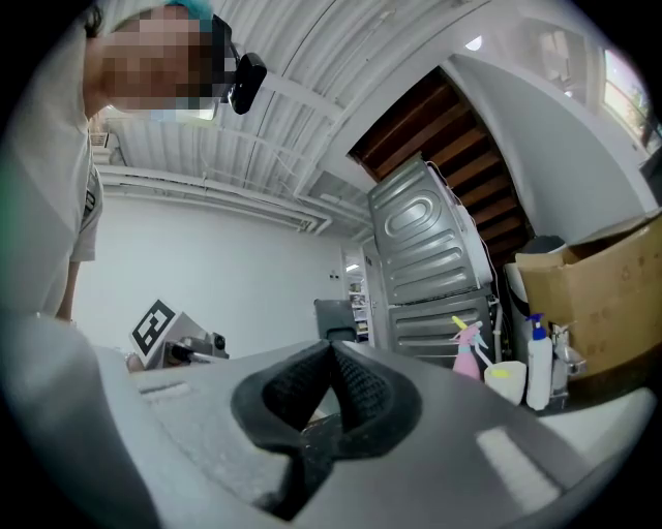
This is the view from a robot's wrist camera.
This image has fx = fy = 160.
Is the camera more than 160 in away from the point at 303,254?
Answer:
No.
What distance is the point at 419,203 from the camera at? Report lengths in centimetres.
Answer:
78.0 cm.
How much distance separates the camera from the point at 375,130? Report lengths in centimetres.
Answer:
135.7 cm.
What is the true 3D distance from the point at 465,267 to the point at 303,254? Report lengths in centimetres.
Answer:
212.7 cm.
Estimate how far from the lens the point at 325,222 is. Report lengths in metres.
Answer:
2.406 m.
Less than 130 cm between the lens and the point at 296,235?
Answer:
No.
